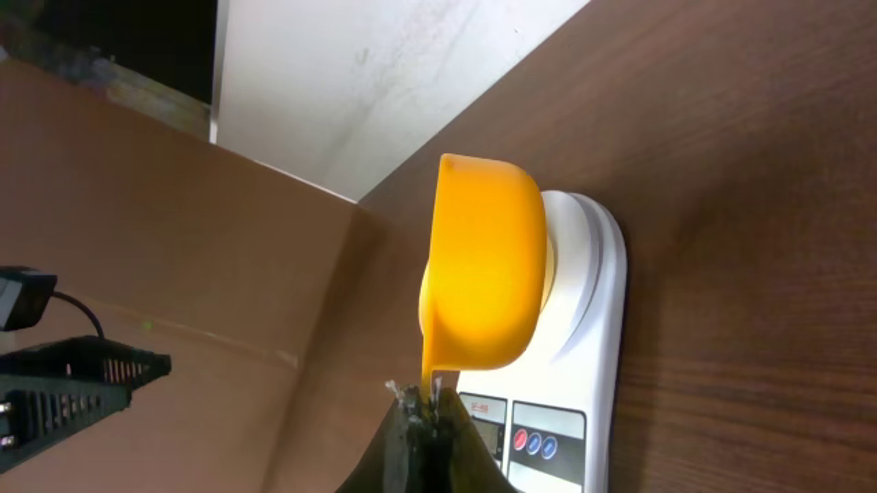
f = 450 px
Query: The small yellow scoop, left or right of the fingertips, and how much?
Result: 0.011 meters to the right
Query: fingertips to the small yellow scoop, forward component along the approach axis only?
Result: 0.018 meters
